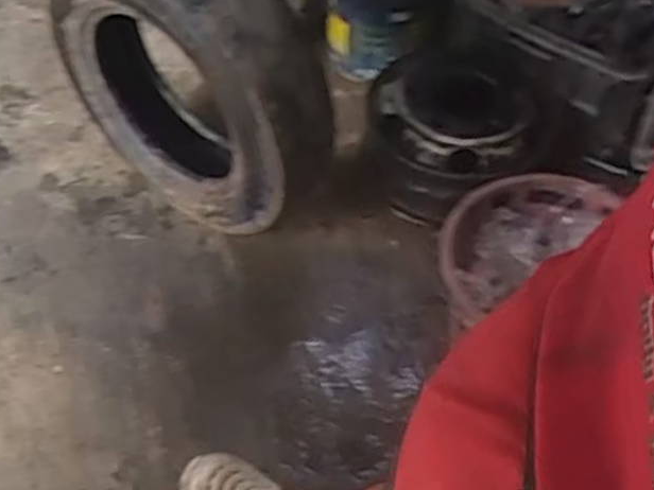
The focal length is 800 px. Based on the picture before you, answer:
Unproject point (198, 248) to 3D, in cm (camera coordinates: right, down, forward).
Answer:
(-28.1, 0.9, 172.8)

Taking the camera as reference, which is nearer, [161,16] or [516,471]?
[516,471]

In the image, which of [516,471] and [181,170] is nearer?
[516,471]

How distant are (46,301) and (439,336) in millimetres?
809

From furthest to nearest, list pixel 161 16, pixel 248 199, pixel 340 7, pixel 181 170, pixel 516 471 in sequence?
pixel 340 7, pixel 181 170, pixel 248 199, pixel 161 16, pixel 516 471

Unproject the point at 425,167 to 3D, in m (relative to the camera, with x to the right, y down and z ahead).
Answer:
(0.204, -0.163, 1.741)

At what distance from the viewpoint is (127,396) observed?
1.542m

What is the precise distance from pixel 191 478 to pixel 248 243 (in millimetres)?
571

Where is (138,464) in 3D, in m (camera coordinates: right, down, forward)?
(-0.348, 0.404, 1.440)

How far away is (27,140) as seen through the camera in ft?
6.061

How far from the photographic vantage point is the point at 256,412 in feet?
5.027

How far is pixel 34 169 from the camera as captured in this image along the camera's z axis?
5.929 ft

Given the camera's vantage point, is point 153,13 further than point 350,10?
No

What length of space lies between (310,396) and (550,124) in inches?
32.02

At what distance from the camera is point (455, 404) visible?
384 millimetres

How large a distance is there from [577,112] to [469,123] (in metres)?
0.237

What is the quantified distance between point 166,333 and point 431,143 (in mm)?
683

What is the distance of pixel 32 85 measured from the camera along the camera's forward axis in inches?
76.56

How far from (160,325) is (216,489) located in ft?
1.527

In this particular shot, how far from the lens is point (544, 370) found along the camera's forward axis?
330mm

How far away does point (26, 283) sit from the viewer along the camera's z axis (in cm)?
163.0

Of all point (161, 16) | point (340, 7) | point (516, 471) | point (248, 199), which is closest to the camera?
point (516, 471)

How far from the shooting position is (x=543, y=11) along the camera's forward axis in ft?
6.171
